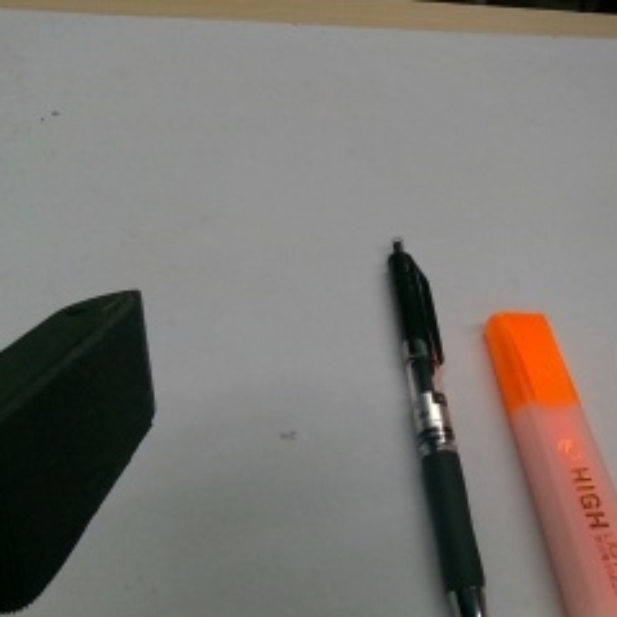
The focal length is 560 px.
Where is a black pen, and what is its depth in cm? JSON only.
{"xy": [433, 425], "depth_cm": 17.7}
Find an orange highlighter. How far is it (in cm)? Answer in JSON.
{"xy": [566, 474], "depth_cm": 17.1}
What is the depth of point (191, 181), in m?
0.242
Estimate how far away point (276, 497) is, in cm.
16.2
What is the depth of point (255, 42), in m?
0.329
